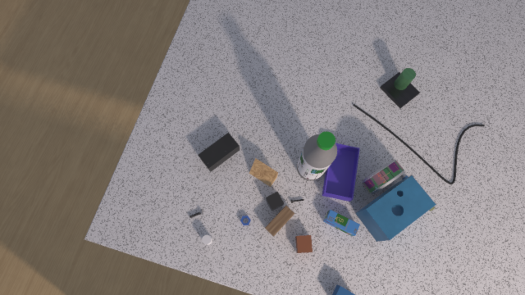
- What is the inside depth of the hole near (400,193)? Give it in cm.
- 1.3 cm
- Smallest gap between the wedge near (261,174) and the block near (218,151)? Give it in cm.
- 4.8 cm
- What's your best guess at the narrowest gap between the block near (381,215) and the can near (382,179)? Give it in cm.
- 1.1 cm
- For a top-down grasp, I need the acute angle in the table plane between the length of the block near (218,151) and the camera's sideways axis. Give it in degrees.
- 39 degrees
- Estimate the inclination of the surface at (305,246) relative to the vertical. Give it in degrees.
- 90 degrees
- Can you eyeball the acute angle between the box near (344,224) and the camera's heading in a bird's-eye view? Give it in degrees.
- 64 degrees
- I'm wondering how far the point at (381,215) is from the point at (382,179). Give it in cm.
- 6.9 cm
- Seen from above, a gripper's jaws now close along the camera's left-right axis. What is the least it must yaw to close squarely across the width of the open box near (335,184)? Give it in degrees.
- 10 degrees
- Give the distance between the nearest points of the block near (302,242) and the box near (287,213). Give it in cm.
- 3.3 cm
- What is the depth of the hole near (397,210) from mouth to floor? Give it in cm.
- 1.1 cm
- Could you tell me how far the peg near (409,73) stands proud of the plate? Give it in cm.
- 5.1 cm
